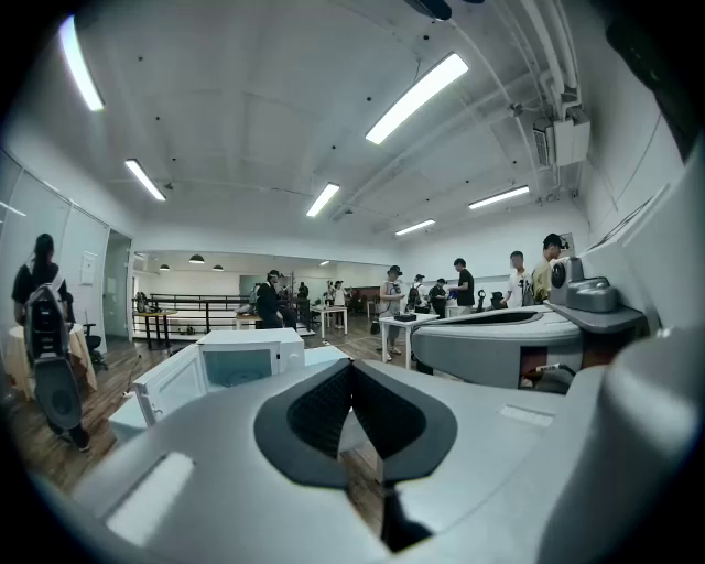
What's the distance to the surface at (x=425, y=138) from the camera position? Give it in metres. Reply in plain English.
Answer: Close to 2.04 m.
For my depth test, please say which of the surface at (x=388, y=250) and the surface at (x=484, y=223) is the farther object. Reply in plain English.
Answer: The surface at (x=388, y=250) is further away.
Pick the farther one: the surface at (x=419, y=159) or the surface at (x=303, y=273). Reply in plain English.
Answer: The more distant is the surface at (x=303, y=273).
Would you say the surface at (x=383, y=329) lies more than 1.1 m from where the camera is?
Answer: yep
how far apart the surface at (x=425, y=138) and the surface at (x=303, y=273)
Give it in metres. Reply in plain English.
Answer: approx 5.43 m
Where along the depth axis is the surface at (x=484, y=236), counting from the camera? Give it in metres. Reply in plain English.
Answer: Close to 3.88 m.
